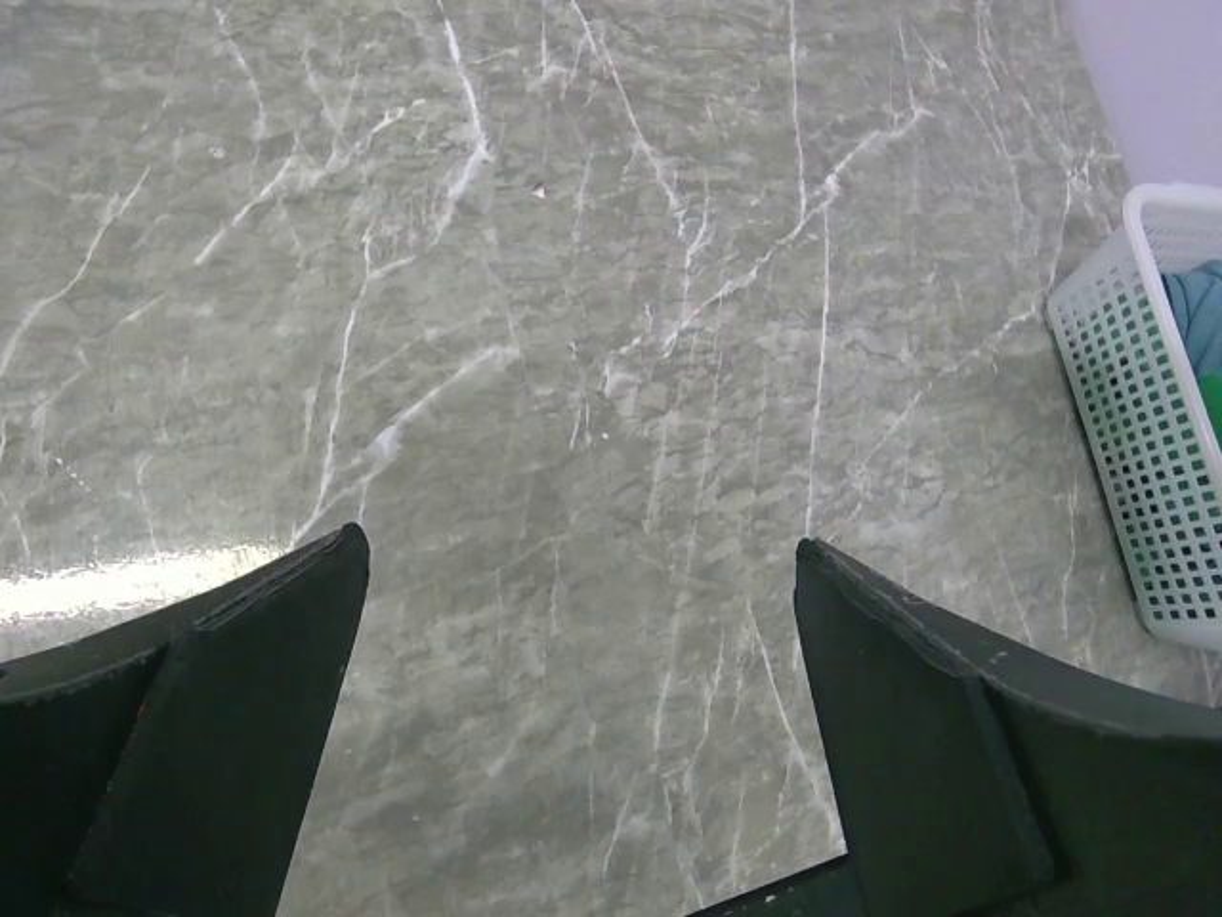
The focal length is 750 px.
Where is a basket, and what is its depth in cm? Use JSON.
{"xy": [1152, 438], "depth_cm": 51.3}
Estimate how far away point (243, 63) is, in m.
0.412
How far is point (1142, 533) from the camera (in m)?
0.532
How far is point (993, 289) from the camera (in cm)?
58.9
